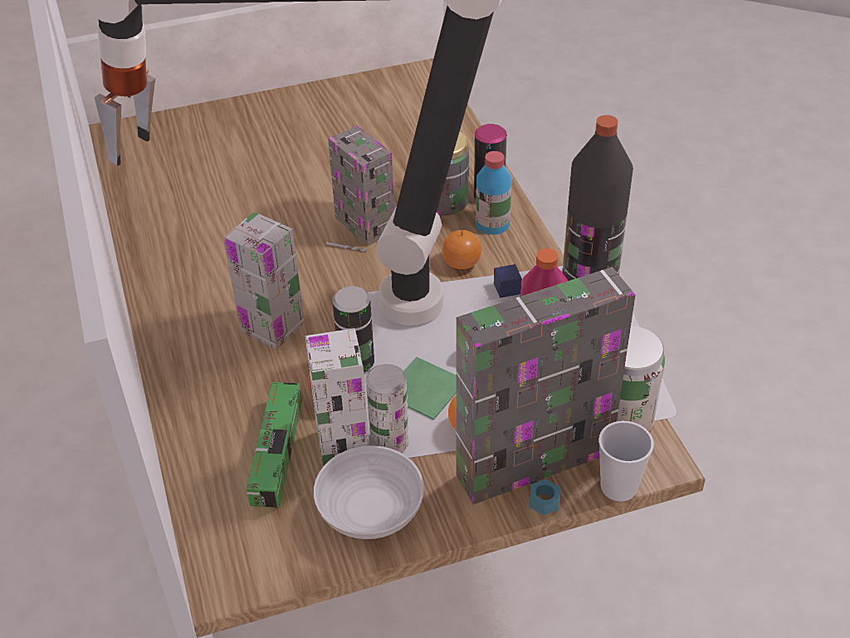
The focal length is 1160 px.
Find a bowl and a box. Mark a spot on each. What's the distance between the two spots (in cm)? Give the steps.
Bowl: pixel (368, 492), depth: about 154.5 cm
Box: pixel (338, 391), depth: about 147.9 cm
Gap in the image plane: about 14.2 cm
Depth gap = 154.5 - 147.9 = 6.6 cm
Straight-line distance = sqrt(gap in the image plane^2 + depth gap^2) = sqrt(14.2^2 + 6.6^2) = 15.7 cm
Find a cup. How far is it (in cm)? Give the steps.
Position in the image: (625, 448)
Edge pixels: (626, 421), (626, 500)
Apparent size = 500 - 421 = 79 px
Physical size: about 10.5 cm
Depth = focal length * physical size / apparent size = 1160 * 10.5 / 79 = 154.2 cm
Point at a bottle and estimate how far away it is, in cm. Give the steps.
Position in the image: (493, 195)
Edge pixels: (477, 192), (511, 193)
Apparent size = sqrt((511 - 477)^2 + (193 - 192)^2) = 34 px
Physical size: about 5.5 cm
Depth = focal length * physical size / apparent size = 1160 * 5.5 / 34 = 187.6 cm
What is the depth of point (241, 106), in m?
2.205
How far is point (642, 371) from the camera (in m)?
1.506
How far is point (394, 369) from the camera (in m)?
1.524
